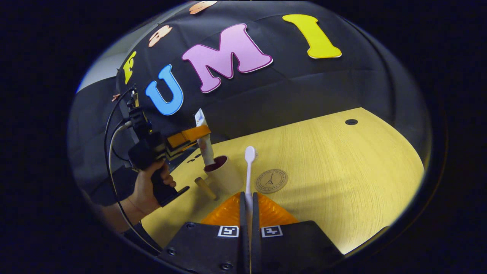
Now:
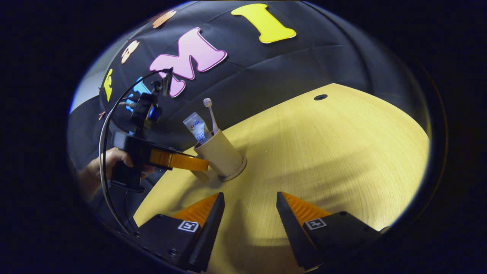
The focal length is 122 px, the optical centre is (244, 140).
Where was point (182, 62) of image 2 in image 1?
[222, 58]
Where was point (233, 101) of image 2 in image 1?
[268, 108]
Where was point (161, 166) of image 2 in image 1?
moved
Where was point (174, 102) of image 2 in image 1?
[204, 98]
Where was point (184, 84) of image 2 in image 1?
[220, 81]
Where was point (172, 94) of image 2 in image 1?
[203, 90]
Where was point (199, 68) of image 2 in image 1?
[240, 68]
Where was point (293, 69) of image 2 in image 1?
[330, 89]
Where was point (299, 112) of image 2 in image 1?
[334, 133]
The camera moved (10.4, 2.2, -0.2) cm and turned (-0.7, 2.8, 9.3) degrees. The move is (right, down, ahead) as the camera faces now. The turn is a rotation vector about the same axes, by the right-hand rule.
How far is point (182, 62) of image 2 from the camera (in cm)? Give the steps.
In image 1: (222, 58)
Lens distortion: too large to triangulate
Estimated depth ≈ 39.6 cm
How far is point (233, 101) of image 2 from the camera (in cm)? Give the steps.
In image 1: (268, 108)
Lens distortion: too large to triangulate
Estimated depth ≈ 53.3 cm
